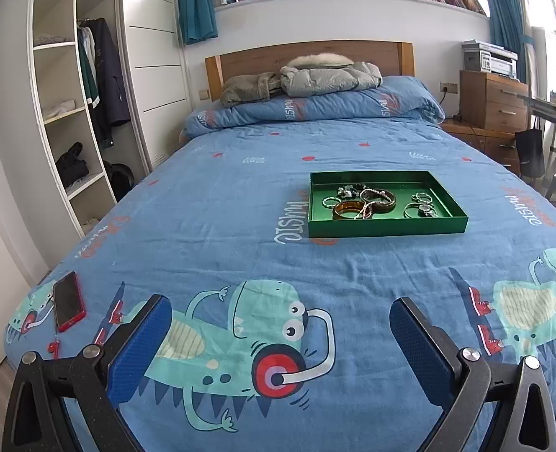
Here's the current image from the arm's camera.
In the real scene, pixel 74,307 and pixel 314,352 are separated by 440 mm, point to point.
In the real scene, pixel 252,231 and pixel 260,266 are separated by 101 mm, point to point.
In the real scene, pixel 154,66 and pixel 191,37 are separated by 399 mm, point to point.
